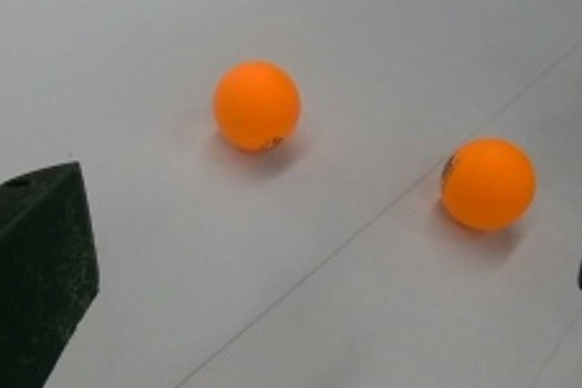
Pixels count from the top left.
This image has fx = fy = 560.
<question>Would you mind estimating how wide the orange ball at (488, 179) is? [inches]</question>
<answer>1.5in</answer>
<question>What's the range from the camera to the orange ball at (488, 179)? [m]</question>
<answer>0.229m</answer>
